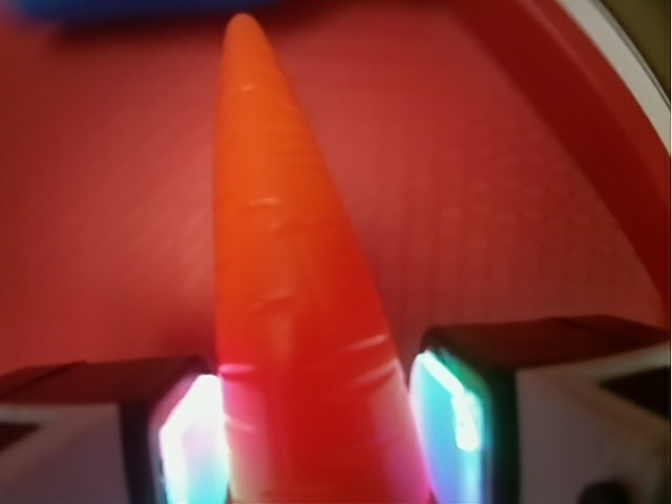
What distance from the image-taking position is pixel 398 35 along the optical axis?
0.331ft

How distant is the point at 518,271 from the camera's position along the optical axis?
0.107m

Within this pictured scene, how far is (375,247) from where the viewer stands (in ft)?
0.342

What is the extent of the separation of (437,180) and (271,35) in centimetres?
6.5

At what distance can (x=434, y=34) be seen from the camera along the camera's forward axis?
102 millimetres

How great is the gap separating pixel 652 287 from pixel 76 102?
0.638ft

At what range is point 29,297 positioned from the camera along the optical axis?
0.323ft

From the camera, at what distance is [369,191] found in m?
0.103

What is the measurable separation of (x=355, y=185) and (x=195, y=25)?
67 millimetres

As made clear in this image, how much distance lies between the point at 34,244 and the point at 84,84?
5.0 cm

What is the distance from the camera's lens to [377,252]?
104mm

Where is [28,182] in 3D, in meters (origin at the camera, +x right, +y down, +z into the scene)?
(-0.087, -0.022, 0.097)

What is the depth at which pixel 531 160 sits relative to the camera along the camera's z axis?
10.5cm

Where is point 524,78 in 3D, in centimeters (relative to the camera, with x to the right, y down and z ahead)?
(6.4, -5.6, 10.3)

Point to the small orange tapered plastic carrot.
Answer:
(285, 285)
